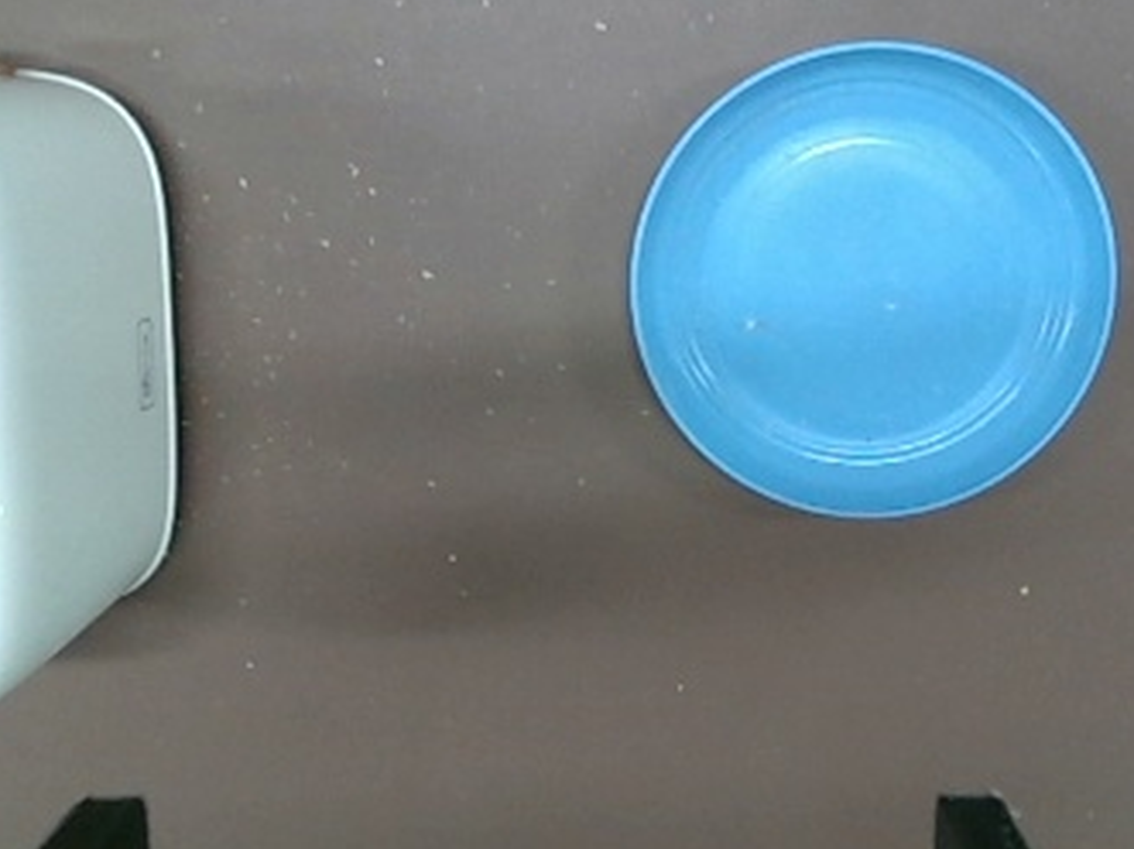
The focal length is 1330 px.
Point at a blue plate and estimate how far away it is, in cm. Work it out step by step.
Pixel: (875, 241)
Opposite edges: (632, 279), (1115, 279)
Apparent size = 1115 - 632 = 483 px
Actual size: about 19.9 cm
Depth = focal length * actual size / apparent size = 1330 * 19.9 / 483 = 54.8 cm
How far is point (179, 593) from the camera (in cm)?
60.3
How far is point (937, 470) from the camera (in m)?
0.568
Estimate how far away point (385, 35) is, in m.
0.556
